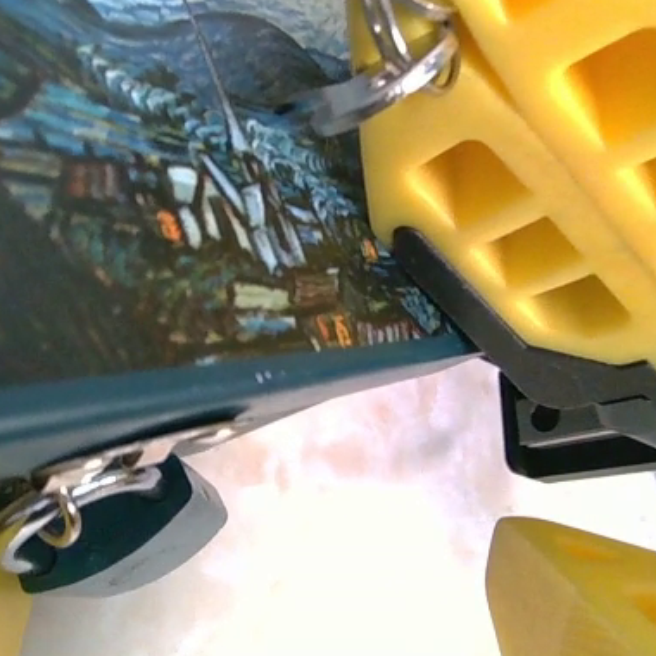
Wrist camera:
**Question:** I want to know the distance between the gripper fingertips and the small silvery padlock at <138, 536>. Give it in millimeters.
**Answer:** 17mm

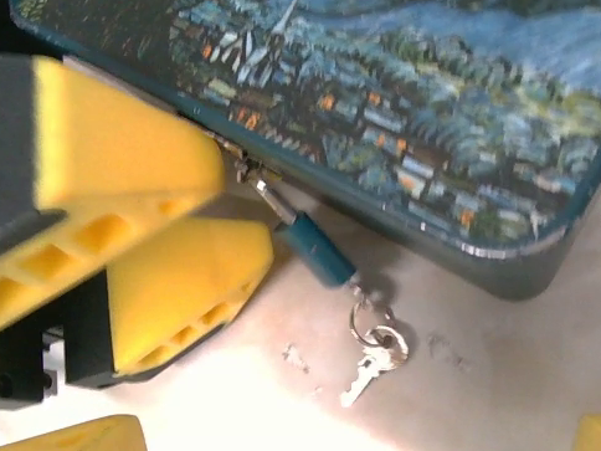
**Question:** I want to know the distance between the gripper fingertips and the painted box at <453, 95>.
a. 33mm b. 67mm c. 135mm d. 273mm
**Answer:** b. 67mm

